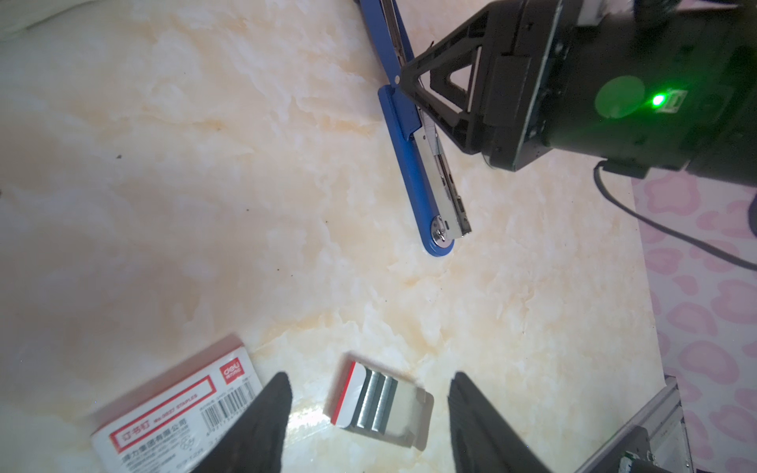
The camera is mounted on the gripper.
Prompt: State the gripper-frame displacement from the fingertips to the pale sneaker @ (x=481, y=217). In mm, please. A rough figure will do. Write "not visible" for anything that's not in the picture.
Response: not visible

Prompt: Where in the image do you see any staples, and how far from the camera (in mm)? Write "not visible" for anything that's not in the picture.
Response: (x=379, y=403), 195 millimeters

